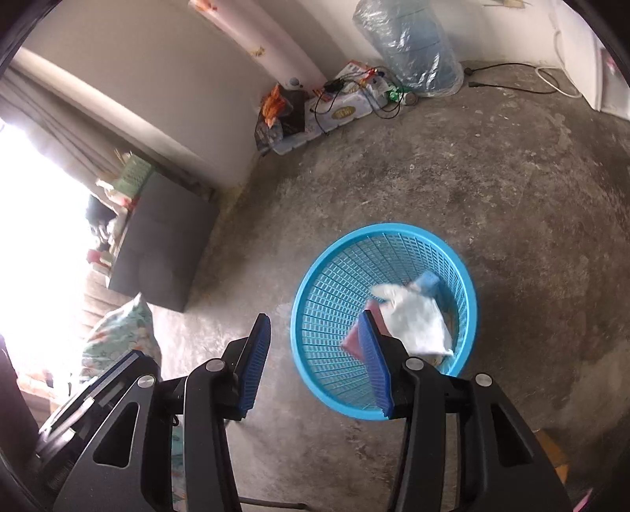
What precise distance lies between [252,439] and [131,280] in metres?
0.80

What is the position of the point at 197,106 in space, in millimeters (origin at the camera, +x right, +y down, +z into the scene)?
(-516, -690, 838)

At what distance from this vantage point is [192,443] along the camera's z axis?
0.04 meters

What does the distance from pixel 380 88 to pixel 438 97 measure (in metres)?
0.21

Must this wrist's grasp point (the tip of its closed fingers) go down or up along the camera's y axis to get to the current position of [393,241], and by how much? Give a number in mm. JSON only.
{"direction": "up", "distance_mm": 61}

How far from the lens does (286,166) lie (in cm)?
92.7

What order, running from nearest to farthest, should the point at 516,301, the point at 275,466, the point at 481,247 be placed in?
the point at 516,301 < the point at 481,247 < the point at 275,466

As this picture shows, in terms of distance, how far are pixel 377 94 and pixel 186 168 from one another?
2.995 ft

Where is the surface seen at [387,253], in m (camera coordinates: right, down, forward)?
(0.110, -0.010, 0.346)

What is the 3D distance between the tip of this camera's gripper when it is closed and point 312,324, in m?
0.23

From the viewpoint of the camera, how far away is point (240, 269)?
2.805 ft

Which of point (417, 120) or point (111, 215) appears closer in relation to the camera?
point (417, 120)

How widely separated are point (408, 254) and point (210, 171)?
1.00 m

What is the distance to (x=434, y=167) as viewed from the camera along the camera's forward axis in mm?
533

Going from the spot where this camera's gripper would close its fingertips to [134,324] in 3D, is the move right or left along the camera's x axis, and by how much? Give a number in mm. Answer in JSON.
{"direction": "left", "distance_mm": 446}

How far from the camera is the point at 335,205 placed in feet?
2.25

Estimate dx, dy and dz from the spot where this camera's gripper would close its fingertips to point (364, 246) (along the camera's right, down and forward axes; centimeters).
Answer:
(7.4, -5.6, 21.9)

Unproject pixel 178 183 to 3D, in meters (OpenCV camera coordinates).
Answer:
(-0.651, -0.369, 1.010)

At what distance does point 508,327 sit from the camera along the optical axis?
324mm

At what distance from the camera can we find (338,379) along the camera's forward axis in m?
0.31

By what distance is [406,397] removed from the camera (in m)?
0.06

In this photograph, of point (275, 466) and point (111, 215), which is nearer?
point (275, 466)

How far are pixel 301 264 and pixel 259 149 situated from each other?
54.5cm

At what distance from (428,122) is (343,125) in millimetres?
334

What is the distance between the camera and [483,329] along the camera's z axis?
355 millimetres

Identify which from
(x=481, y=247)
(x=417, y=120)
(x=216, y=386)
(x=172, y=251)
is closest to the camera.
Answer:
(x=216, y=386)
